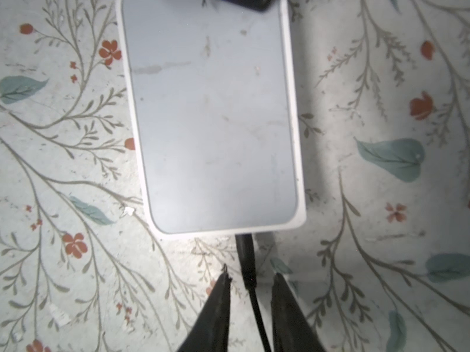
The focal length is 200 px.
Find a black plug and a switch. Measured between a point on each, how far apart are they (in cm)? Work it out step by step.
Black plug: pixel (244, 249), depth ≈ 9.6 cm
Switch: pixel (211, 121), depth ≈ 8.4 cm
Offset across the image ≈ 5.7 cm
Depth offset = 9.6 − 8.4 = 1.2 cm
Straight-line distance = √(offset across the image² + depth offset²) = √(5.7² + 1.2²) = 5.8 cm
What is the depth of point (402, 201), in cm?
9.9
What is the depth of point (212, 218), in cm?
8.6
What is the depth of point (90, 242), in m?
0.115
